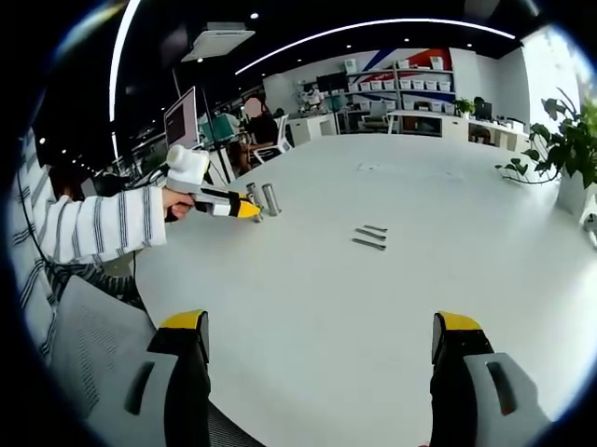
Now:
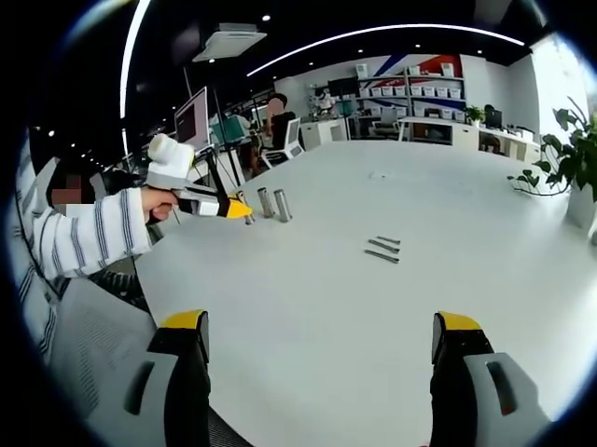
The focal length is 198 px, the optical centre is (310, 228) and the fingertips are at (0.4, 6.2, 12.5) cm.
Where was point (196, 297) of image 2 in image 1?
[192, 294]
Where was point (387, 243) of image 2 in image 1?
[374, 231]
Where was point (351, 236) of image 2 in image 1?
[339, 226]
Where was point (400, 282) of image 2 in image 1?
[388, 270]
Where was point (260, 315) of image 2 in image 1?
[254, 307]
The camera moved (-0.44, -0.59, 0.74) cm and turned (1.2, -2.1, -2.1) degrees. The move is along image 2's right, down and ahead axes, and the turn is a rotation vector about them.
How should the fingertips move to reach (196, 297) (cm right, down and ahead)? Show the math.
Same point in image 1: (192, 294)
Lens distortion: too large to triangulate
Estimated depth ~ 25.6 cm
Right of the camera ~ -17.7 cm
Down from the camera ~ 10.7 cm
From the fingertips = (right, down, depth) - fingertips = (-17.7, 10.7, 25.6) - (0.4, 6.2, 12.5) = (-18.1, 4.5, 13.1) cm
Would the fingertips close on that exact spot? no
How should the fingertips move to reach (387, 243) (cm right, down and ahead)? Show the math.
Same point in image 1: (374, 231)
Lens distortion: small
With the camera's turn undone = (374, 231) rotated by (-1.2, 2.1, 2.1) degrees = (382, 238)
Disparity in x = 382 - 387 = -5 px, too small to triangulate
Estimated depth ~ 28.3 cm
Right of the camera ~ 11.5 cm
Down from the camera ~ 2.3 cm
From the fingertips = (right, down, depth) - fingertips = (11.5, 2.3, 28.3) - (0.4, 6.2, 12.5) = (11.1, -3.9, 15.8) cm
Would the fingertips close on that exact spot? no
